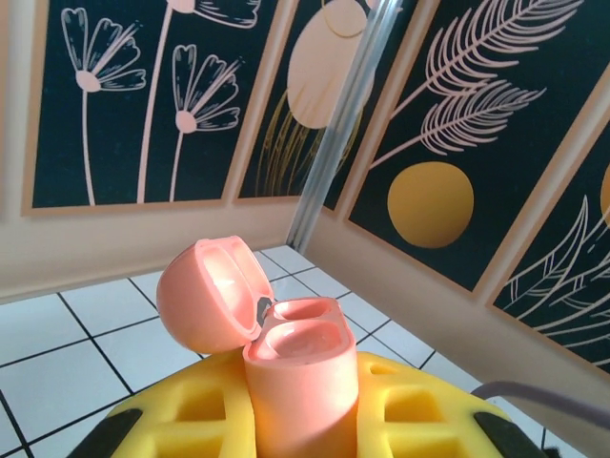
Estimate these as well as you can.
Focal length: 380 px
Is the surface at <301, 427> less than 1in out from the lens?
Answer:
Nope
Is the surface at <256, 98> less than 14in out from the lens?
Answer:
Nope
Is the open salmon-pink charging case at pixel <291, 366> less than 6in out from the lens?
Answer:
Yep
